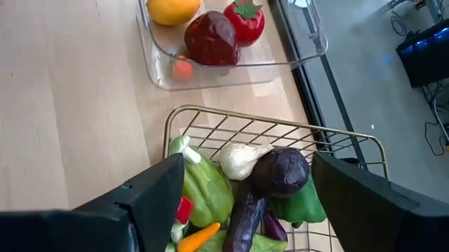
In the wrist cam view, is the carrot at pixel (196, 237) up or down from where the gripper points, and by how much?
Down by 15.2 cm.
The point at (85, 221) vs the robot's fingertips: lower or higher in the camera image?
Lower.
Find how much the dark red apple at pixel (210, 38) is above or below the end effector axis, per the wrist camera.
Up by 5.7 cm.
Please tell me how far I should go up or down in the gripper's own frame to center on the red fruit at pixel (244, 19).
Up by 8.4 cm.
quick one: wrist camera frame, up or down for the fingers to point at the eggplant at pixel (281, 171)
Down.
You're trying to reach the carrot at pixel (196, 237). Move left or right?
Left.
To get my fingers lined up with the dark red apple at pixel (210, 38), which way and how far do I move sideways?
Left by 2.9 cm.
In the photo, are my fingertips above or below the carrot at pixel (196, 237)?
Above.
